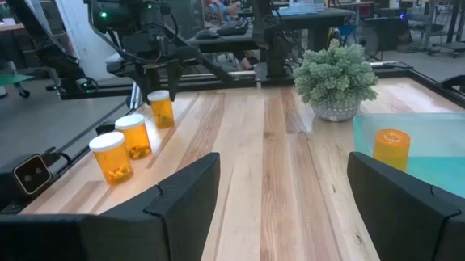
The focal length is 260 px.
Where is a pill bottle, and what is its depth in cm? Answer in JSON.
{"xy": [162, 109], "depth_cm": 54.2}
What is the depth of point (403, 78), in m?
0.733
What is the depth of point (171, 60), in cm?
51.4
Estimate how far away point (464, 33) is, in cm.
357.3
